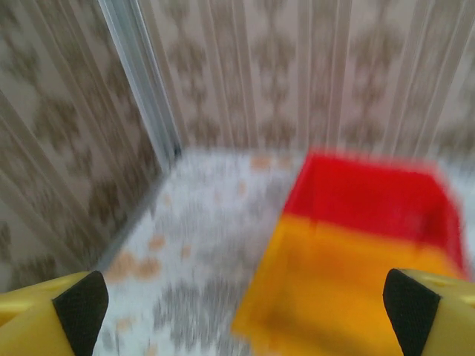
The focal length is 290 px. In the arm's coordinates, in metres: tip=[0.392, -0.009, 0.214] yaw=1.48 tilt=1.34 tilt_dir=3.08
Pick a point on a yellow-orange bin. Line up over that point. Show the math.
Yellow-orange bin: at (348, 289)
Spot straight below the gripper: below the image
Gap right in the image: about 0.086 m
Gap up in the image: about 0.109 m
Image right, in the arm's axes = (cos(yaw), sin(yaw)) = (cos(1.48), sin(1.48)) = (0.091, 0.996)
Image up, in the arm's axes = (-sin(yaw), cos(yaw)) = (-0.996, 0.091)
Move = gap right * image right + gap up * image up = 0.086 * (0.091, 0.996) + 0.109 * (-0.996, 0.091) = (-0.101, 0.096) m
Goal = tip + move = (0.392, -0.009) + (-0.101, 0.096) = (0.291, 0.087) m
Distance to move = sqrt((-0.101)^2 + 0.096^2) = 0.139 m
Lined up before the move (within 0.02 m)? 0.139 >= 0.02, so no
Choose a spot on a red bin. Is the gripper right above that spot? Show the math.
Red bin: at (371, 193)
Spot straight below the gripper: below the image
Gap right in the image: about 0.144 m
Gap up in the image: about 0.221 m
Image right, in the arm's axes = (cos(yaw), sin(yaw)) = (cos(1.48), sin(1.48)) = (0.091, 0.996)
Image up, in the arm's axes = (-sin(yaw), cos(yaw)) = (-0.996, 0.091)
Move = gap right * image right + gap up * image up = 0.144 * (0.091, 0.996) + 0.221 * (-0.996, 0.091) = (-0.207, 0.164) m
Goal = tip + move = (0.392, -0.009) + (-0.207, 0.164) = (0.185, 0.155) m
Distance to move = sqrt((-0.207)^2 + 0.164^2) = 0.264 m
Lined up (within 0.02 m)? 0.264 >= 0.02, so no
